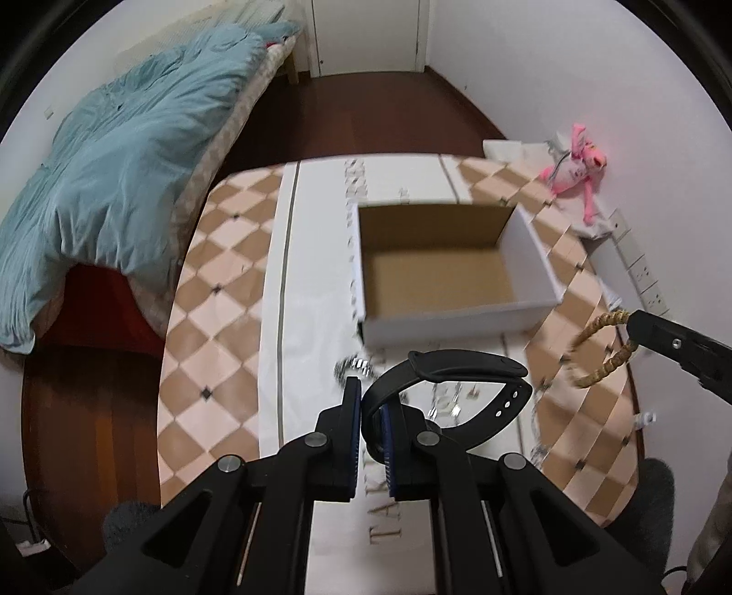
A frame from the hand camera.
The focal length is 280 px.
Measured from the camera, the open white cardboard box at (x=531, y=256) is 0.243 metres away.
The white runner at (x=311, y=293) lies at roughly 0.290 metres from the camera.
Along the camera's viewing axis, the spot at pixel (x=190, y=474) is 0.204 metres out.
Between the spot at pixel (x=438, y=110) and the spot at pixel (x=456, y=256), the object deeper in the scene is the spot at pixel (x=438, y=110).
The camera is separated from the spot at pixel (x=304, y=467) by 0.061 metres.
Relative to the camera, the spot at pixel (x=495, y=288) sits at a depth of 0.287 metres.
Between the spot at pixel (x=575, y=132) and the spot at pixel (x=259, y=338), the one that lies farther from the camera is the spot at pixel (x=575, y=132).
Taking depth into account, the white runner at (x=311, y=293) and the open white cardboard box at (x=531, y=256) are 0.230 metres apart.
